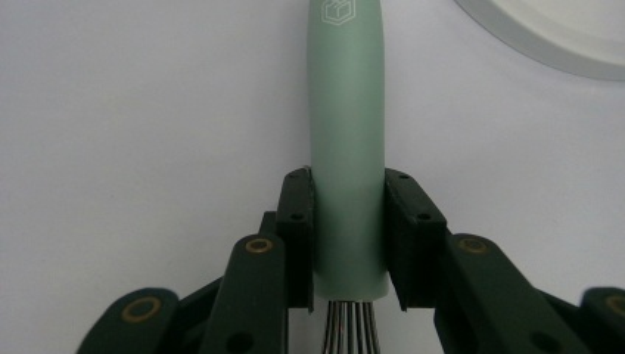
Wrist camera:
distance camera to point (379, 164) (mm): 93
point (447, 309) distance from the handle at (347, 148) (mm): 46
point (580, 30) range from camera (mm): 140
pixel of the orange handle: Not in the image
